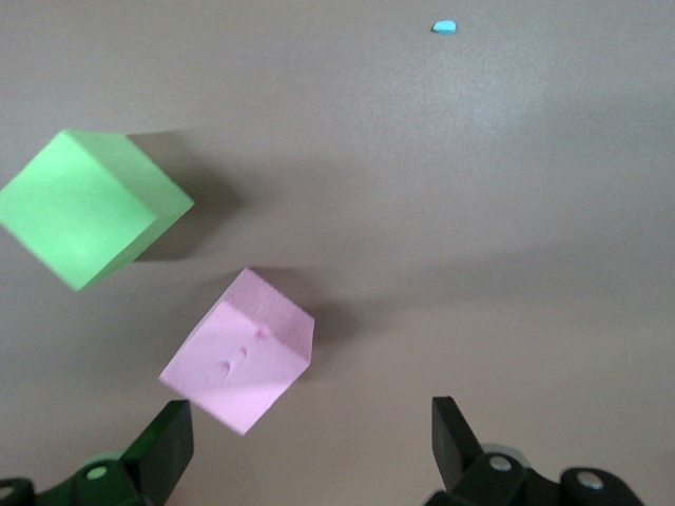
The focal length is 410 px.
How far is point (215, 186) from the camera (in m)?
0.26
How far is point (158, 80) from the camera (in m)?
0.24
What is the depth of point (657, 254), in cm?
27.5
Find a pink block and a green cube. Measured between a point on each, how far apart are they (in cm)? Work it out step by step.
Pink block: at (245, 353), depth: about 22.7 cm
Green cube: at (90, 202), depth: about 19.9 cm
Gap in the image plane: about 10.7 cm
Depth gap = 22.7 - 19.9 = 2.8 cm
Total distance = sqrt(gap in the image plane^2 + depth gap^2) = sqrt(10.7^2 + 2.8^2) = 11.1 cm
